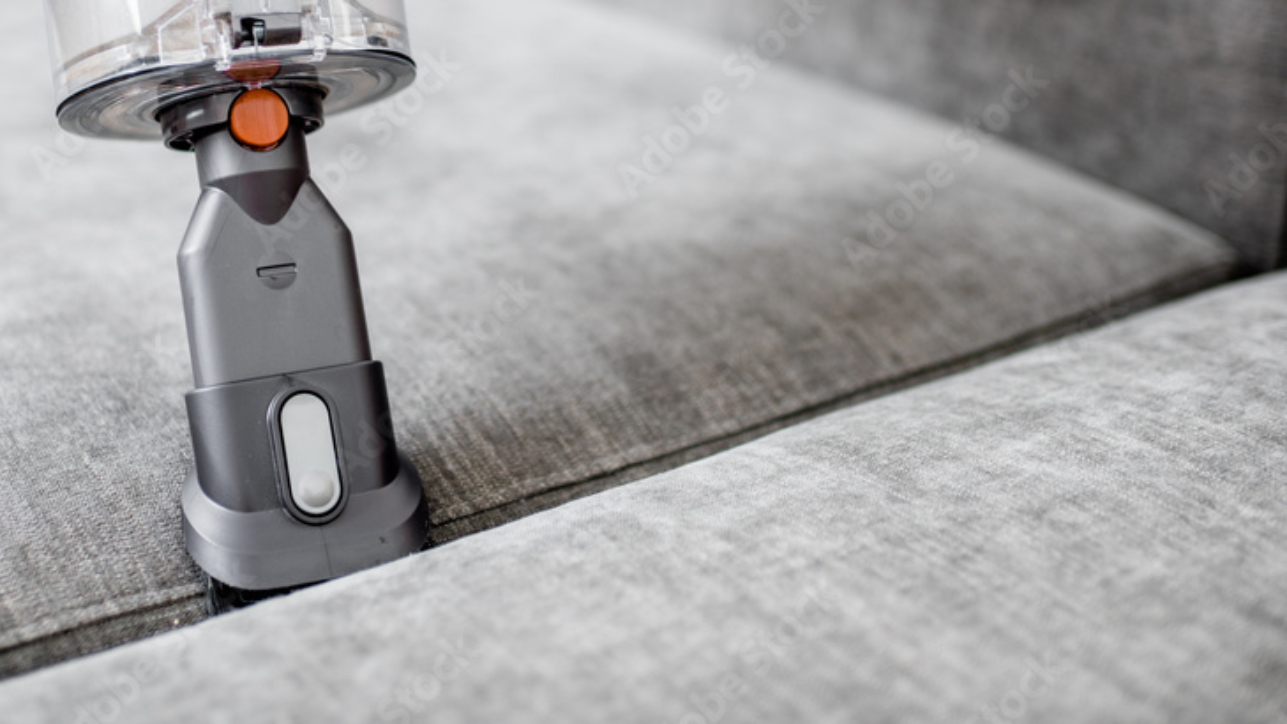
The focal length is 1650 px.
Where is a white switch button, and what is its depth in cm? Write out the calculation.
Position in the image: (309, 454)
Opposite edges: (301, 392), (320, 514)
Size in pixels = √((320 − 301)² + (514 − 392)²) = 123 px
Physical size ≈ 3.3 cm
Distance from the camera = focal length × physical size / size in pixels = 1650 × 3.3 / 123 = 44.3 cm
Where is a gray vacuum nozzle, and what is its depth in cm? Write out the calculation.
Position in the image: (281, 362)
Opposite edges: (242, 90), (313, 578)
Size in pixels = √((313 − 242)² + (578 − 90)²) = 493 px
Physical size ≈ 13.4 cm
Distance from the camera = focal length × physical size / size in pixels = 1650 × 13.4 / 493 = 44.8 cm
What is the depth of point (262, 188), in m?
0.46
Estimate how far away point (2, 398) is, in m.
0.51
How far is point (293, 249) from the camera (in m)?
0.46
